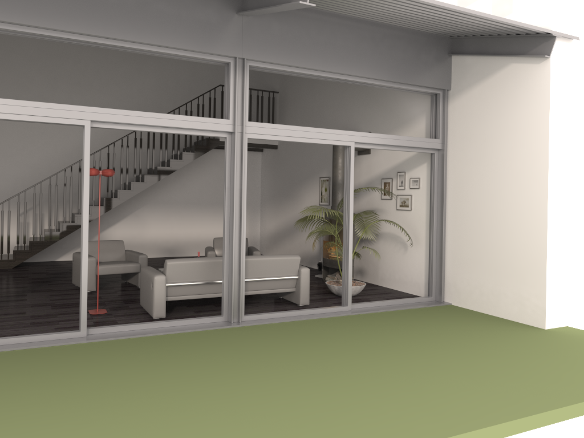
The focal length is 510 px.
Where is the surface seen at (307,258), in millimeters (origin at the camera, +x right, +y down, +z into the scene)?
(341, 1275, 10991)

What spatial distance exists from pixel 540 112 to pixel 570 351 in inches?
107

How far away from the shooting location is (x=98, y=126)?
524cm

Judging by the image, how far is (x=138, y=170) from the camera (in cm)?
1190

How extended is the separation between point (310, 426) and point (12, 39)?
38.5ft

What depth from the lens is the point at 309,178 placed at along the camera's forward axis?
36.0ft

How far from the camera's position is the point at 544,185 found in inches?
233

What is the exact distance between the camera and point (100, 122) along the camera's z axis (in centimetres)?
525

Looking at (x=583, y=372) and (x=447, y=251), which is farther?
(x=447, y=251)

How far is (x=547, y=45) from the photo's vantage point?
19.4ft

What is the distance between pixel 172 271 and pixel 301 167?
18.9ft

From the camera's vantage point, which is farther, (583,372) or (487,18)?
(487,18)

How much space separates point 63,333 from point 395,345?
3327mm

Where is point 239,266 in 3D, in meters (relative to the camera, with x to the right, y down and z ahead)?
(-0.61, 0.78, 5.88)

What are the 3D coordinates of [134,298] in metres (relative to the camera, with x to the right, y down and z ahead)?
(-2.24, 1.41, 7.20)

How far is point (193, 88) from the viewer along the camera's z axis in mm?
13496

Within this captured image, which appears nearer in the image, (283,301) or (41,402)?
(41,402)

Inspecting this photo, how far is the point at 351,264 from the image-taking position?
259 inches

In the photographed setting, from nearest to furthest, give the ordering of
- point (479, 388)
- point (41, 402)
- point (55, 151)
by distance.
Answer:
point (41, 402), point (479, 388), point (55, 151)

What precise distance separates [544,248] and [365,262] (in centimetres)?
360

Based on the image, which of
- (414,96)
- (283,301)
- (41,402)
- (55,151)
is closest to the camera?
(41,402)

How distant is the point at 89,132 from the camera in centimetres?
513

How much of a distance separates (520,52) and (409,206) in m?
2.80
